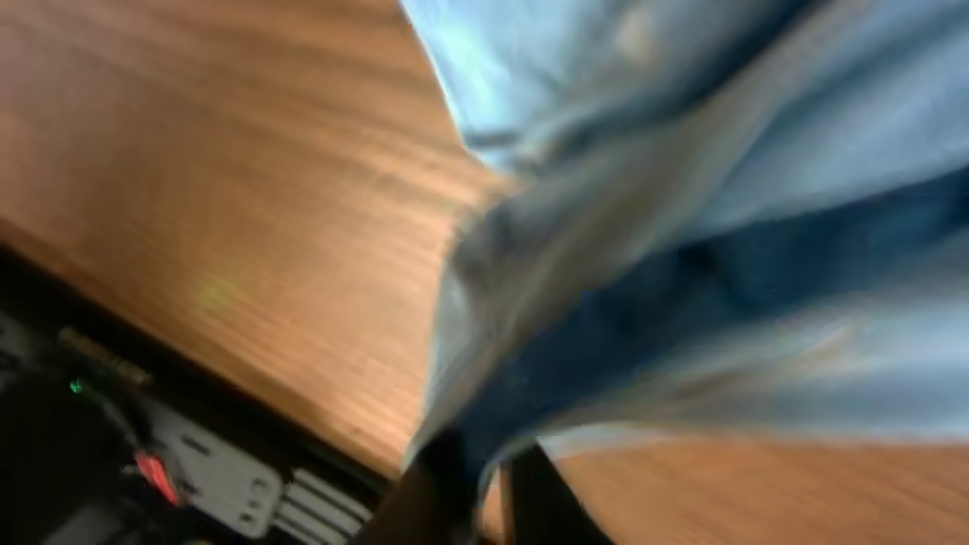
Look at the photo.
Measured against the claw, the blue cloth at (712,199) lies right.
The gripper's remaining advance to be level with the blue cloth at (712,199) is 6 centimeters.
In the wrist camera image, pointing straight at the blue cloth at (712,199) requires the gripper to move up.
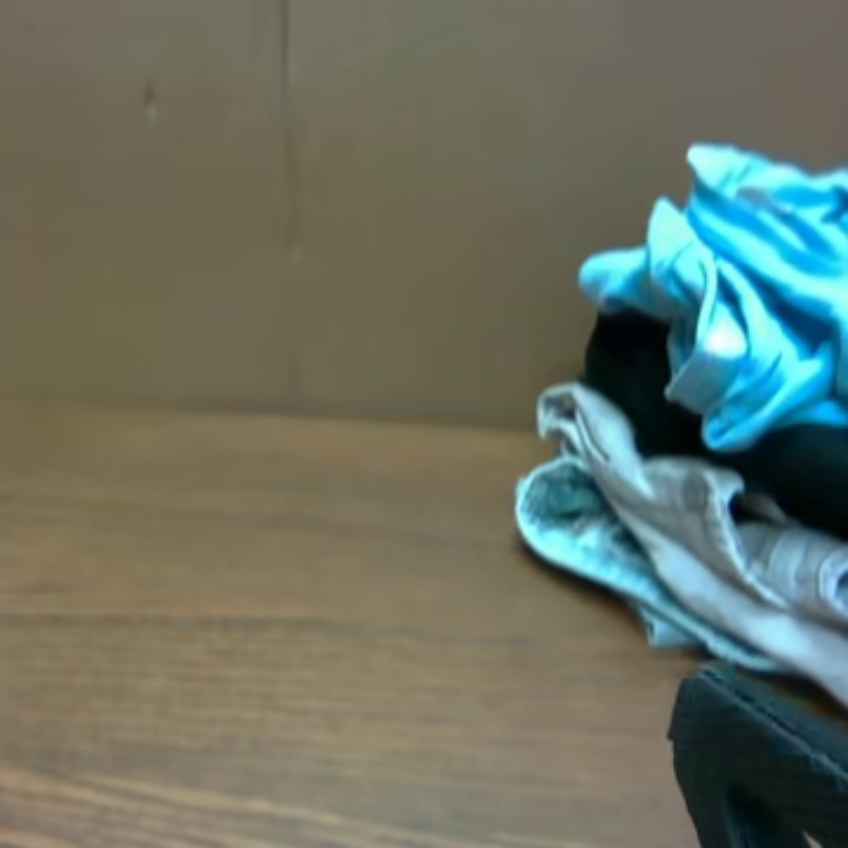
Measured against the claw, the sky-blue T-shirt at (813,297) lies right.
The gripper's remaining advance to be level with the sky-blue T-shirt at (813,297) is 25 centimeters.
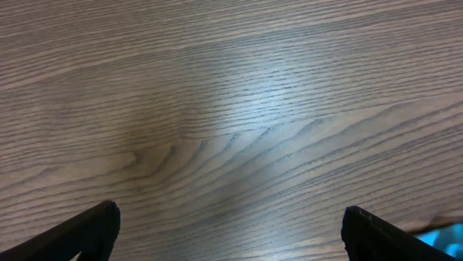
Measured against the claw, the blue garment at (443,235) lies right.
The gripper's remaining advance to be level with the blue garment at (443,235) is 10 centimeters.
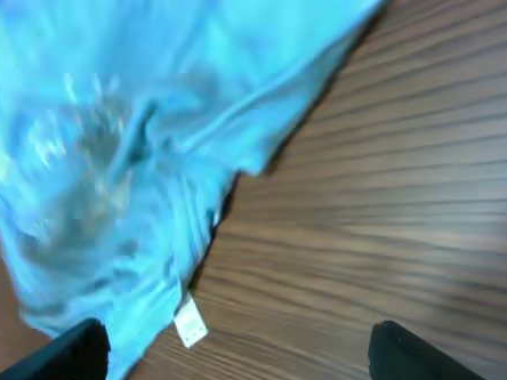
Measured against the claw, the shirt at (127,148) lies left.
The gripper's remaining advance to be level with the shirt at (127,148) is 22 centimeters.
